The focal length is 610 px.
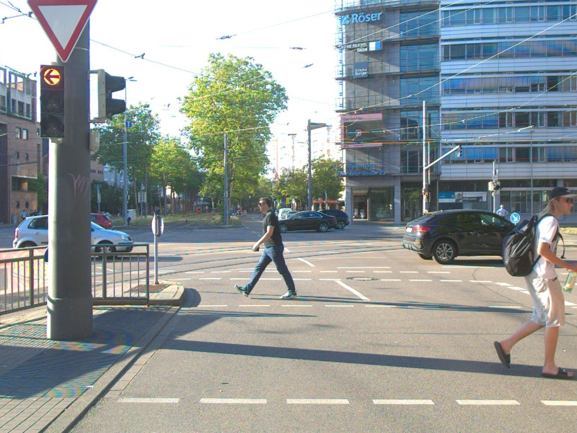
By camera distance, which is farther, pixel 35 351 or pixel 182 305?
pixel 182 305

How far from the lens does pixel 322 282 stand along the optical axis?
1339 cm

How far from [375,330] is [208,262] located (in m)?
11.9

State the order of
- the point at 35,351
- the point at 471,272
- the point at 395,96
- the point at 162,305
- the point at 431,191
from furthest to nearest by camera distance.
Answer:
the point at 431,191 → the point at 395,96 → the point at 471,272 → the point at 162,305 → the point at 35,351

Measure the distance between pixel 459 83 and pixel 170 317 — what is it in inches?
2216

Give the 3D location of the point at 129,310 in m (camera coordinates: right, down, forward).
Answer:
(-2.45, 1.38, 9.40)

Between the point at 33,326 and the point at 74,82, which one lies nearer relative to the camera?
the point at 74,82

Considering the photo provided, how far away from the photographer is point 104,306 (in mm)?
9851

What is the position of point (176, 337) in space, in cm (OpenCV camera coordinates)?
(-139, 144, 761)

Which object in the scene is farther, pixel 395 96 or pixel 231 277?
pixel 395 96

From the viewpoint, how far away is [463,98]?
2366 inches

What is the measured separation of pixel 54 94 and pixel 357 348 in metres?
4.47

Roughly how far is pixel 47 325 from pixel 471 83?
189 feet

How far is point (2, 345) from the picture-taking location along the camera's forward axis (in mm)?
6971

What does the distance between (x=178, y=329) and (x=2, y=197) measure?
79.4m

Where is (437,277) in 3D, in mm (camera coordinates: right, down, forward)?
(3548, 1374, 14527)

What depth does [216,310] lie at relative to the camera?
965 centimetres

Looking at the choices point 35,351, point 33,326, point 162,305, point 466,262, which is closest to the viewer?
point 35,351

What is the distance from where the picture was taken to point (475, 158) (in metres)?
59.9

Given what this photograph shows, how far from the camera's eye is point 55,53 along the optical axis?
714cm

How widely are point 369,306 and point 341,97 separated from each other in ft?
182

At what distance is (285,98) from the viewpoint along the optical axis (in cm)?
7480

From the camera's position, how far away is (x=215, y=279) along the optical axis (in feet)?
45.9
